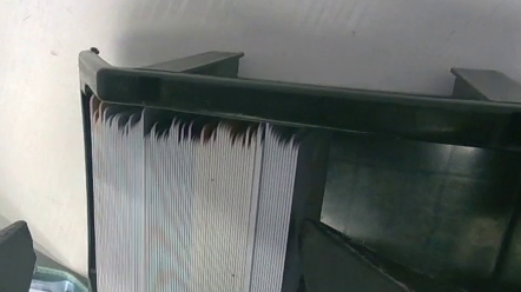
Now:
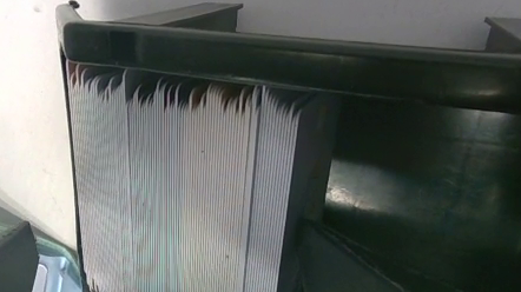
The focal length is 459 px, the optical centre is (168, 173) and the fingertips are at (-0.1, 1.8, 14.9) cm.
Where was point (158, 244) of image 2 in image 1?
[169, 266]
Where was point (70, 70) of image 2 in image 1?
[93, 107]
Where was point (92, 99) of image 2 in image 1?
[112, 134]
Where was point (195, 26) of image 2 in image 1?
[208, 73]
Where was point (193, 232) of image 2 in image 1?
[202, 255]
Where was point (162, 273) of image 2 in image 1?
out of view
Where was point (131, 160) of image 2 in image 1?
[146, 188]
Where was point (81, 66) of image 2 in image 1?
[104, 104]
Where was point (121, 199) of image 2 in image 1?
[135, 225]
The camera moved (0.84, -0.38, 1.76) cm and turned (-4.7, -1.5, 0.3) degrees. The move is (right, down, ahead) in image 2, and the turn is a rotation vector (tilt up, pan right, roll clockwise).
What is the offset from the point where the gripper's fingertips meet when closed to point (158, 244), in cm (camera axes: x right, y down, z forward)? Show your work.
In image 1: (169, 266)
Lens distortion: small
Without the rotation = (169, 266) rotated by (4.7, 1.5, -0.3) degrees = (181, 227)
Parallax in x = 181 − 158 = 23 px
Pixels from centre = 181 − 168 = 13 px
Depth = (focal length × move right − pixels from centre × move ahead) / parallax = (459 × 0.84 − 13 × 1.76) / 23 = (385.56 − 22.88) / 23 = 362.68 / 23 = 15.8 cm
Right of the camera = (x − centre x) × depth / focal length = (158 − 168) × 15.8 / 459 = -0.3 cm
Down from the camera = (y − centre y) × depth / focal length = (244 − 173) × 15.8 / 459 = 2.4 cm
Offset = (right, down, depth) − fingertips = (-0.3, 2.4, 15.8) − (-0.1, 1.8, 14.9) = (-0.2, 0.6, 0.9) cm
Would closing now pinch that exact spot? maybe
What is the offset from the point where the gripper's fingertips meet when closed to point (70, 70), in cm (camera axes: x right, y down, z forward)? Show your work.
In image 1: (93, 107)
Lens distortion: small
Without the rotation = (93, 107) rotated by (4.7, 1.5, -0.3) degrees = (104, 69)
Parallax in x = 104 − 70 = 34 px
Pixels from centre = 104 − 168 = -64 px
Depth = (focal length × move right − pixels from centre × move ahead) / parallax = (459 × 0.84 − (-64) × 1.76) / 34 = (385.56 − (-112.64)) / 34 = 498.2 / 34 = 14.7 cm
Right of the camera = (x − centre x) × depth / focal length = (70 − 168) × 14.7 / 459 = -3.1 cm
Down from the camera = (y − centre y) × depth / focal length = (70 − 173) × 14.7 / 459 = -3.3 cm
Offset = (right, down, depth) − fingertips = (-3.1, -3.3, 14.7) − (-0.1, 1.8, 14.9) = (-3.0, -5.1, -0.2) cm
Would closing now pinch that exact spot? no
